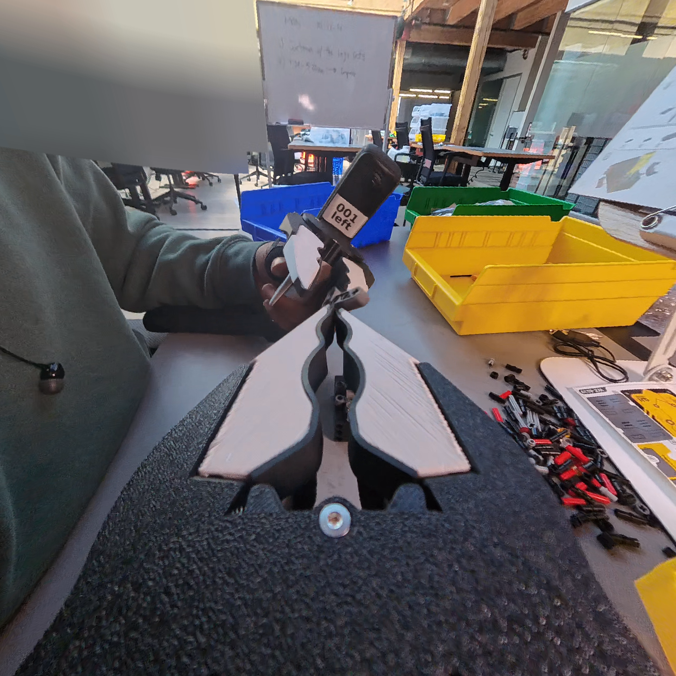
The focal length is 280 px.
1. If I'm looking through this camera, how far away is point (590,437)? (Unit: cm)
about 24.8 cm
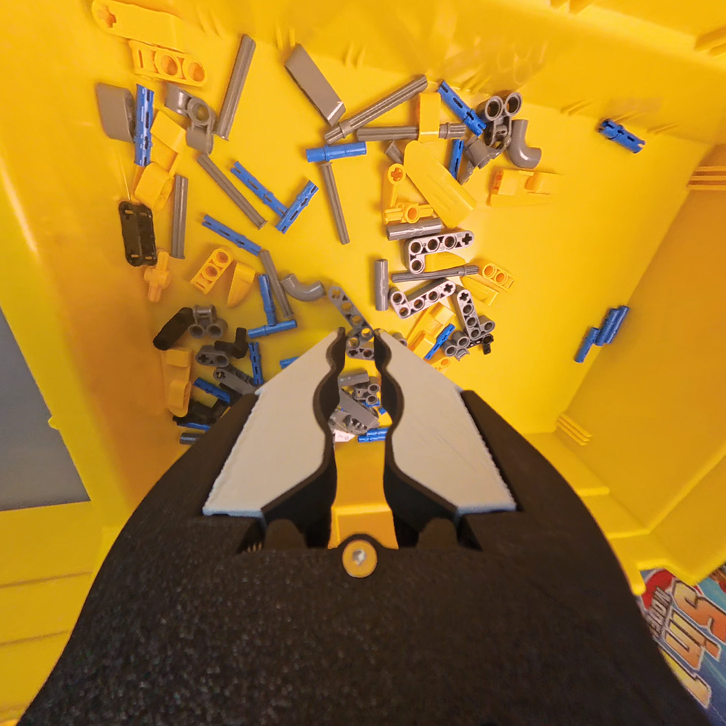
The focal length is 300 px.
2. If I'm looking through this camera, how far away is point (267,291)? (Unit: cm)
about 14.0 cm
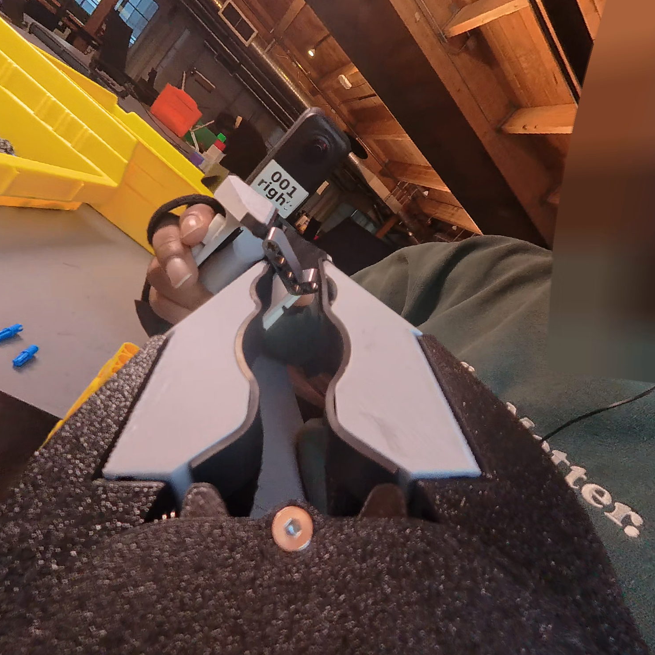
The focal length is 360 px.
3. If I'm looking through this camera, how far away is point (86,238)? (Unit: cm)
about 33.6 cm
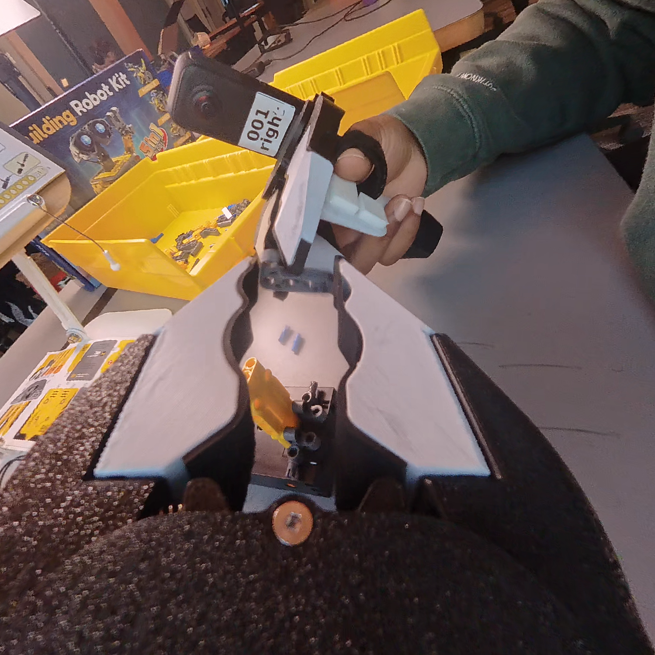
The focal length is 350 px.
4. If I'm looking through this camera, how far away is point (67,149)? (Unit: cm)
about 45.0 cm
